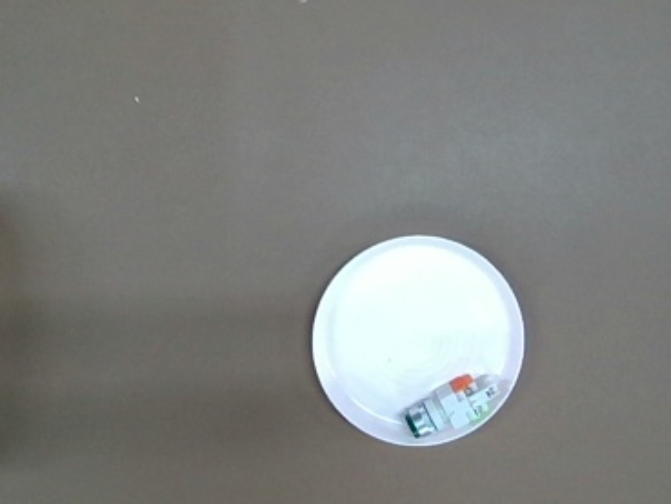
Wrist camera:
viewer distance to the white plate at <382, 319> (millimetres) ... 623
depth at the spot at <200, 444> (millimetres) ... 636
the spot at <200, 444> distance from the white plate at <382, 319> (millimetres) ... 200
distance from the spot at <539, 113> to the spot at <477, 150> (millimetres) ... 63
